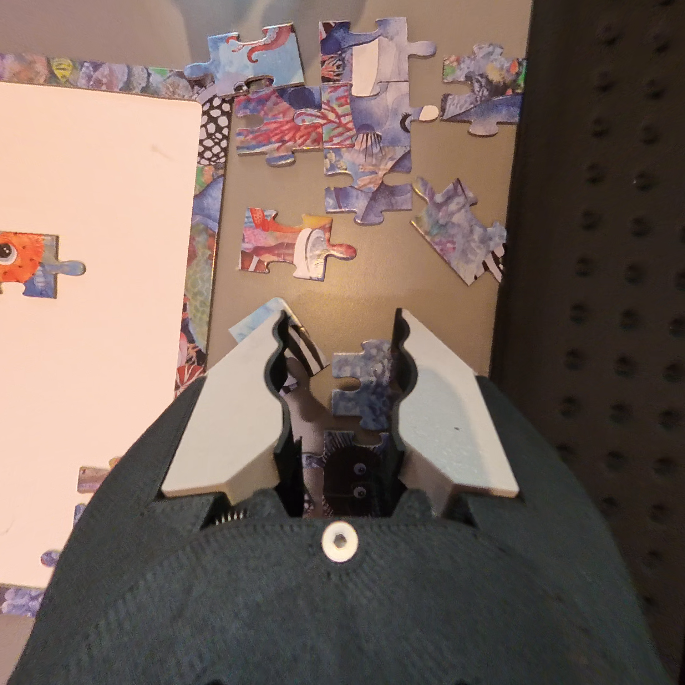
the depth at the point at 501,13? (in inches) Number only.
6.0
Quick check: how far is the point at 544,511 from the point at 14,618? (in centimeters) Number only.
26.7
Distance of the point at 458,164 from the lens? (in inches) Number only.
6.1
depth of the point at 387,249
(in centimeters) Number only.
15.5
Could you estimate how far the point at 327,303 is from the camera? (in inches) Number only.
6.1
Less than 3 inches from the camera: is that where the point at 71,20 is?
No
